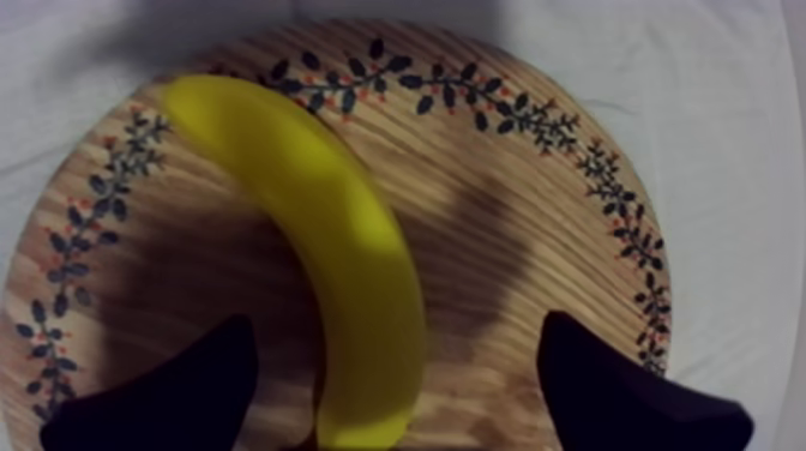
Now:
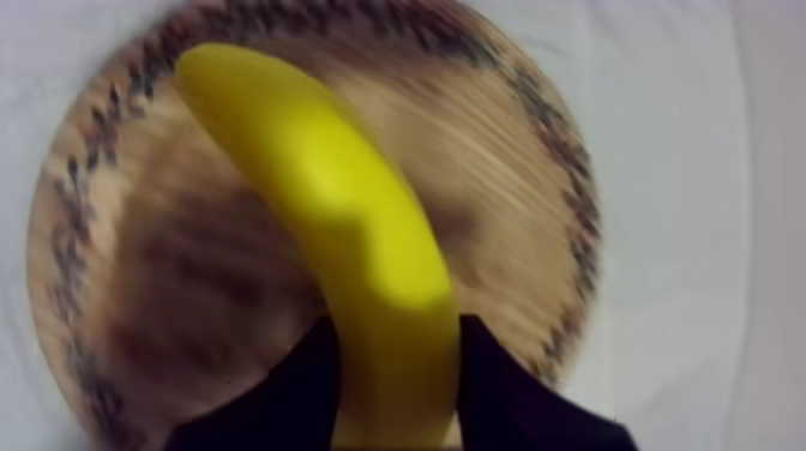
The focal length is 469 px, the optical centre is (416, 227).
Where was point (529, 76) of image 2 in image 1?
[603, 152]
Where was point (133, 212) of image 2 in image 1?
[124, 353]
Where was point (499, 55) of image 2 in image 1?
[572, 132]
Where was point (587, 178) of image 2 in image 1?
[655, 265]
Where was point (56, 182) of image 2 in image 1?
[24, 319]
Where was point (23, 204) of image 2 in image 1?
out of view
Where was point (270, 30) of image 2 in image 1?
hidden
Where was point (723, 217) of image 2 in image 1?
[774, 273]
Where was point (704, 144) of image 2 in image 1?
[762, 199]
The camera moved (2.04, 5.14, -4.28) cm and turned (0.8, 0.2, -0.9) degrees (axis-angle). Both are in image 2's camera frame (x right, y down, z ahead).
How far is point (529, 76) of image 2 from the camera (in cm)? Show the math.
In image 1: (603, 152)
Lens distortion: too large to triangulate
Depth by eye ~ 23.0 cm
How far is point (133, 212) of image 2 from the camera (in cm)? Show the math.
In image 1: (124, 353)
Lens distortion: too large to triangulate
Depth by eye ~ 17.9 cm
